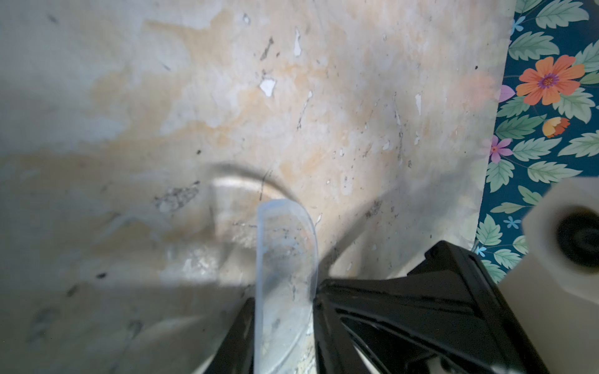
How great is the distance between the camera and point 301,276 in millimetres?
113

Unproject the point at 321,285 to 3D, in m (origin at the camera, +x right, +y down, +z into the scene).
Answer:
(0.019, 0.053, 0.121)

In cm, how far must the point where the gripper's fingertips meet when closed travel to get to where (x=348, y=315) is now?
3.5

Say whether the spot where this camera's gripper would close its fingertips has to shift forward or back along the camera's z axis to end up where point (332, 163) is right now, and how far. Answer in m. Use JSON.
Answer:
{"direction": "forward", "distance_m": 0.027}

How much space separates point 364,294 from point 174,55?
0.127 meters

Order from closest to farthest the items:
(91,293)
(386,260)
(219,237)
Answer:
(91,293)
(219,237)
(386,260)

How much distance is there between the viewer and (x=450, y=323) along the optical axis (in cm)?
10.0

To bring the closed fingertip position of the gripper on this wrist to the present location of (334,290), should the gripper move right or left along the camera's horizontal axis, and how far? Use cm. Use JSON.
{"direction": "right", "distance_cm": 2.5}

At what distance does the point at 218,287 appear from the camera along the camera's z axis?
0.283ft

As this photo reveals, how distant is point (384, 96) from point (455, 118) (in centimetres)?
19.3

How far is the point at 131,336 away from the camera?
0.068 metres

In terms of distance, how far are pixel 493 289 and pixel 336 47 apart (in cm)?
15.7

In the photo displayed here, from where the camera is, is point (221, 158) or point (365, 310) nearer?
point (221, 158)

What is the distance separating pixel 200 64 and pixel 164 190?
0.042 metres

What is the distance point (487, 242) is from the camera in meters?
0.579

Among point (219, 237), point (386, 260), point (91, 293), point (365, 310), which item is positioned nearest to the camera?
point (91, 293)

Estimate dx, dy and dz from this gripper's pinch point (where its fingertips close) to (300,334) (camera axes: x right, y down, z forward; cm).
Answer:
(0.7, 2.9, 2.5)

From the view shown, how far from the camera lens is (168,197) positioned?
0.070 meters

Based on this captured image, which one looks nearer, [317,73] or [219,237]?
[219,237]

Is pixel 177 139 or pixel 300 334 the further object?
pixel 300 334

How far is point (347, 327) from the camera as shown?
0.375 feet

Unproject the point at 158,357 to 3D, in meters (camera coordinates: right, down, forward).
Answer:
(-0.047, 0.057, 0.075)

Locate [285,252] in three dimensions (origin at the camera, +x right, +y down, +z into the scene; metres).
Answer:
(-0.002, 0.030, 0.104)

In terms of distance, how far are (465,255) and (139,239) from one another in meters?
0.179

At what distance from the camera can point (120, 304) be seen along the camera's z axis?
65 mm

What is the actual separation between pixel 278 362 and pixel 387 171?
142 millimetres

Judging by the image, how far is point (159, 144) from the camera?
2.60 inches
